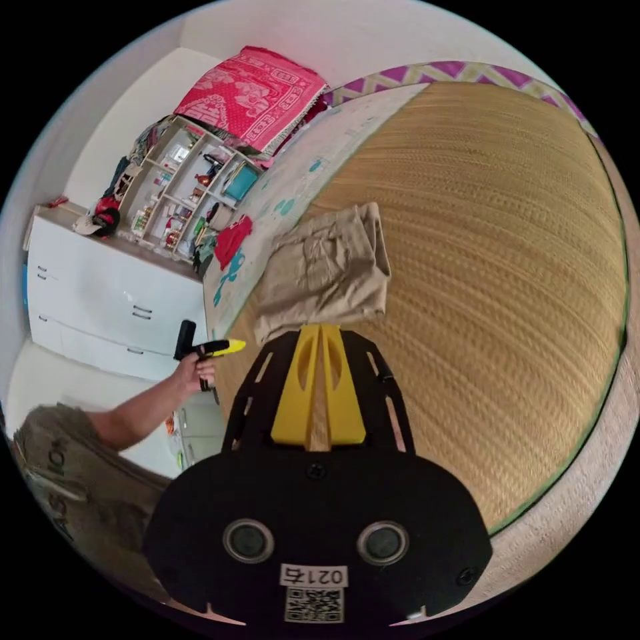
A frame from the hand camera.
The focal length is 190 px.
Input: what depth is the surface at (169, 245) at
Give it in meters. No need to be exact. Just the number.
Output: 1.73
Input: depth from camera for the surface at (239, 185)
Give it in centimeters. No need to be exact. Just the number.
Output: 164
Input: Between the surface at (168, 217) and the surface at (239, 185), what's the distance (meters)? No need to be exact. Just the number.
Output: 1.00
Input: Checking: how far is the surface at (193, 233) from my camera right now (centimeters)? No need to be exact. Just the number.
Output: 192
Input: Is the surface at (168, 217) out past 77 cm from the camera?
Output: Yes
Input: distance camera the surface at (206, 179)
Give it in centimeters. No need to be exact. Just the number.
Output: 142
